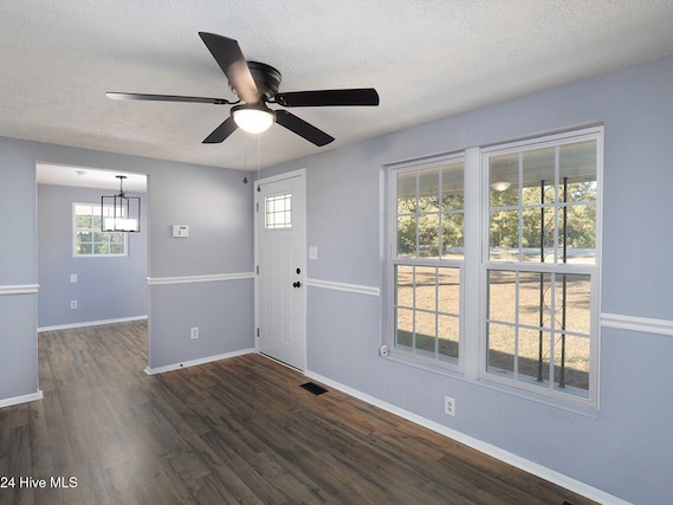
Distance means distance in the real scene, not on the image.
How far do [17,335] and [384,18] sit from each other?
3.94 metres

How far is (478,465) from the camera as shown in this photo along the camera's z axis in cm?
233

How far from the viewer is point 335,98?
1.71 meters

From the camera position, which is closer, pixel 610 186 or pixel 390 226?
pixel 610 186

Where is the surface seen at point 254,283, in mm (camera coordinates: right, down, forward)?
(-1048, 399, 4848)

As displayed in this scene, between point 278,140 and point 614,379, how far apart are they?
2.97 meters

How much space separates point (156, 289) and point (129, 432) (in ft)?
5.42

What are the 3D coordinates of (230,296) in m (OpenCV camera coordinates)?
(-1.32, 0.55, 4.67)

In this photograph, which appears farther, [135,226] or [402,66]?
[135,226]

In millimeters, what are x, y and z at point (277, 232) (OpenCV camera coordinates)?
(-697, -238, 4448)

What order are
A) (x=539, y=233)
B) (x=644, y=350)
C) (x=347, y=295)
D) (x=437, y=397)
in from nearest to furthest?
(x=644, y=350), (x=539, y=233), (x=437, y=397), (x=347, y=295)

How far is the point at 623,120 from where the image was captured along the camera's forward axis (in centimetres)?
190

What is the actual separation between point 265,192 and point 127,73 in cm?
258

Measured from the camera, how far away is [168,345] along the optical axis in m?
4.21

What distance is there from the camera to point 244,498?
6.90 feet

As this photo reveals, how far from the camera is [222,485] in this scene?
7.28ft

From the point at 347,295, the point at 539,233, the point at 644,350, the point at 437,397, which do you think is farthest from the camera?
the point at 347,295

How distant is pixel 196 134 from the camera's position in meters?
3.17

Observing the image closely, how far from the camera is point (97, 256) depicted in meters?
6.43

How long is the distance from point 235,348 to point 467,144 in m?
3.62

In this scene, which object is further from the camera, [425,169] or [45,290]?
[45,290]

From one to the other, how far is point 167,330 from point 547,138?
4.05 metres

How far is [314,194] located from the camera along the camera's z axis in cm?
387
